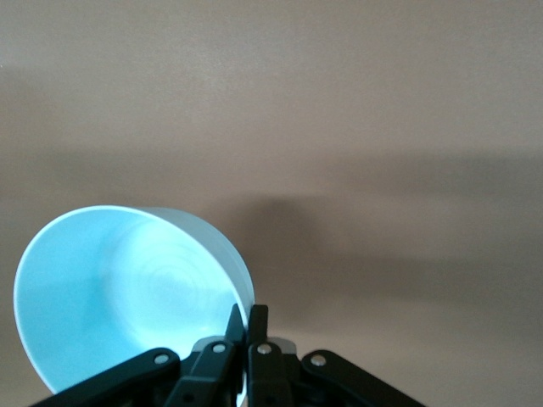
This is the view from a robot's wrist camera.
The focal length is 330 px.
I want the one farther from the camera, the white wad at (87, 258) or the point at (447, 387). not in this picture
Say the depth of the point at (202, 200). 10.7 in
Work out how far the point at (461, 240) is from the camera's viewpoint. 9.5 in
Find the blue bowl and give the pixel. (120, 297)
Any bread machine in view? no
